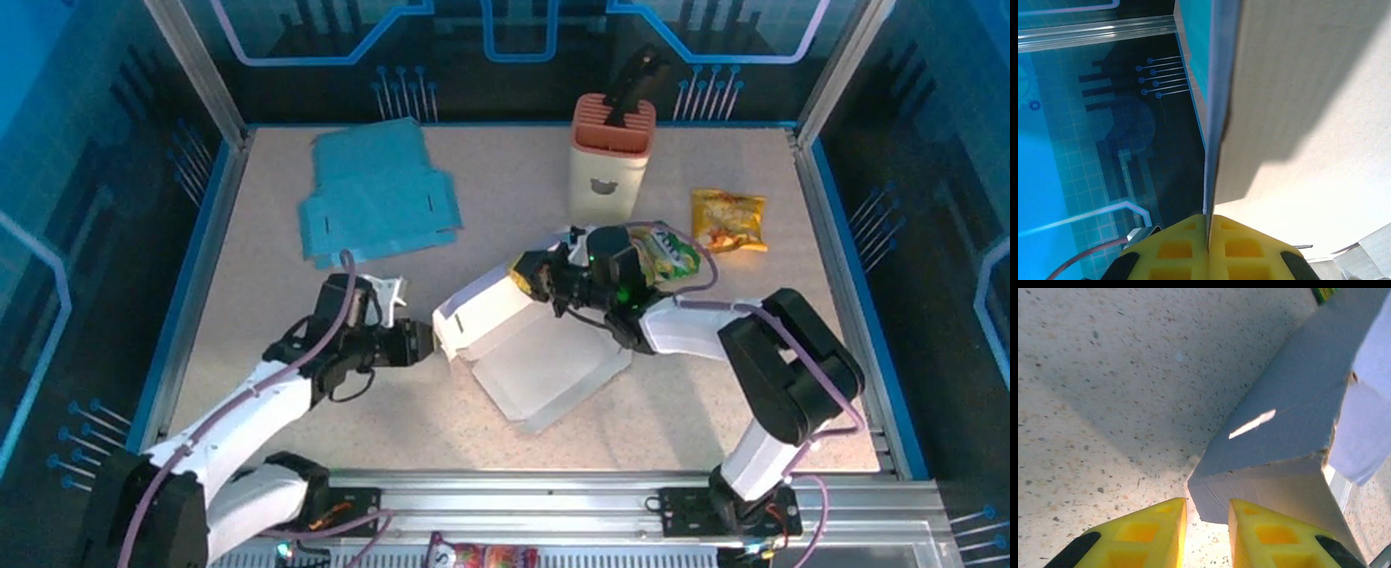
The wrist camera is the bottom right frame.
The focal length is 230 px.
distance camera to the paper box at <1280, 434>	3.7 in.
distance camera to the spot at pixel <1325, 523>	2.9 in.
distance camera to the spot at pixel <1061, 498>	5.3 in.
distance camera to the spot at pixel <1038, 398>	5.3 in.
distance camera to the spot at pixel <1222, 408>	8.1 in.
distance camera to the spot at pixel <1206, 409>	7.7 in.
